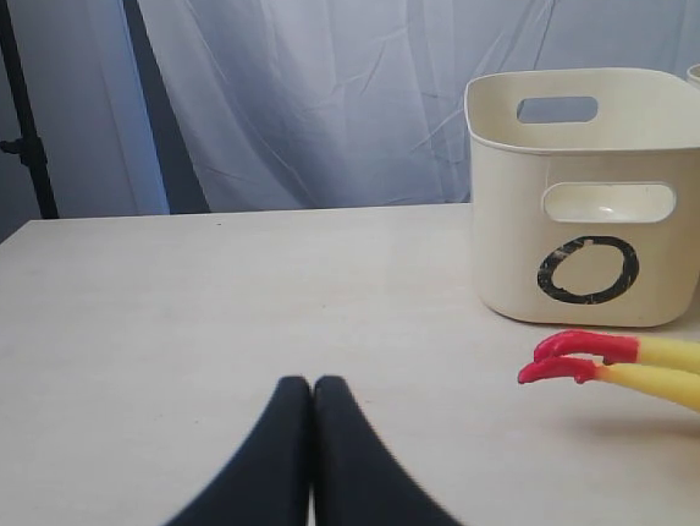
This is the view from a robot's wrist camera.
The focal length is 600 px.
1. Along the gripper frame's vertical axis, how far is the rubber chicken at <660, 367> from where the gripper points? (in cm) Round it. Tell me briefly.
Move the gripper 9 centimetres down.
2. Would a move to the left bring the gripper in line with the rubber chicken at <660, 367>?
No
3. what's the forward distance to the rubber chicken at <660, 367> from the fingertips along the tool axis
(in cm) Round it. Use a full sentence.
The axial distance from the jaws to the rubber chicken at <660, 367> is 18 centimetres.
